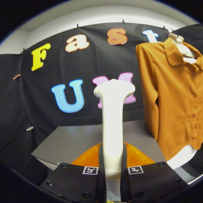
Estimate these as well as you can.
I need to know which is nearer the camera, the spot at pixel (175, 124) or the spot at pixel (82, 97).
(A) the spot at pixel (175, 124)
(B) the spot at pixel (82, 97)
A
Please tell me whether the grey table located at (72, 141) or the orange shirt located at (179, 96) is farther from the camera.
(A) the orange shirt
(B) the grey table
B
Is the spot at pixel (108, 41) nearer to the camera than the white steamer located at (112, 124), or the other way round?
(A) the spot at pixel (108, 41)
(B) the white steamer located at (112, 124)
B
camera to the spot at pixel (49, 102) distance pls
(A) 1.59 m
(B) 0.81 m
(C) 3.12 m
B
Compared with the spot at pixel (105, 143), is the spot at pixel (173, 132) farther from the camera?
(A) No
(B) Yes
B
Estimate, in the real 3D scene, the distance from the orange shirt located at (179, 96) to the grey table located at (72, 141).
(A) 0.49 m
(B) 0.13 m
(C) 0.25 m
A
